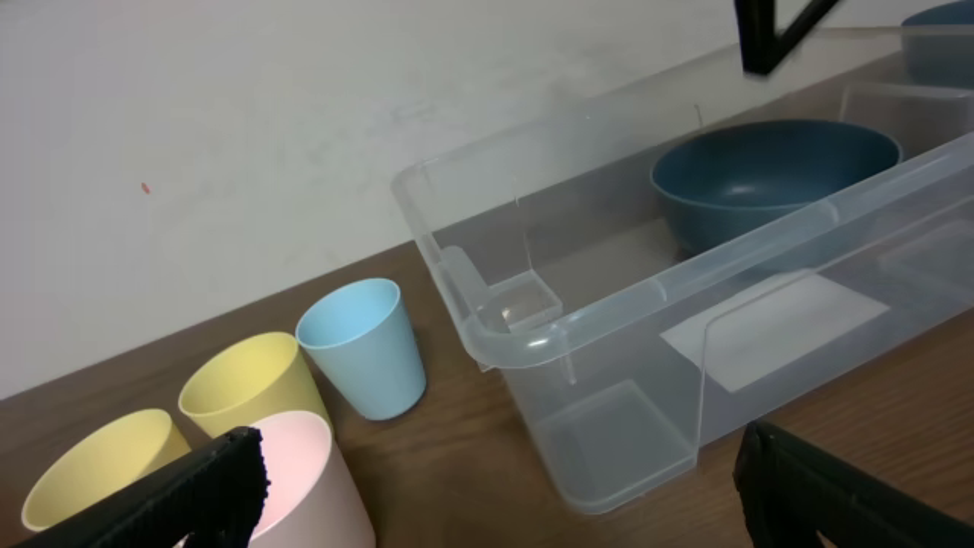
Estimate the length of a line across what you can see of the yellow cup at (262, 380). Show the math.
True size ≈ 8.1 cm
Edge pixels: (181, 393), (309, 374)
Size in pixels = sqrt((309 - 181)^2 + (393 - 374)^2) = 129 px
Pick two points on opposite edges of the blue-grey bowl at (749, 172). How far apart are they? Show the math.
True size ≈ 16.6 cm
Edge pixels: (663, 211), (853, 125)
Size in pixels = sqrt((853 - 663)^2 + (211 - 125)^2) = 209 px
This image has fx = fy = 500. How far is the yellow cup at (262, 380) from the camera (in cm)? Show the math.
Distance = focal length * true size / size in pixels = 500 * 8.1 / 129 = 31.4 cm
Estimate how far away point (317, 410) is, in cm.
33.6
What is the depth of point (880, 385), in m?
0.274
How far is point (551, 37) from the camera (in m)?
0.561
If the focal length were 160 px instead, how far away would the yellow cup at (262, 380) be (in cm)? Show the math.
Distance = focal length * true size / size in pixels = 160 * 8.1 / 129 = 10.0 cm
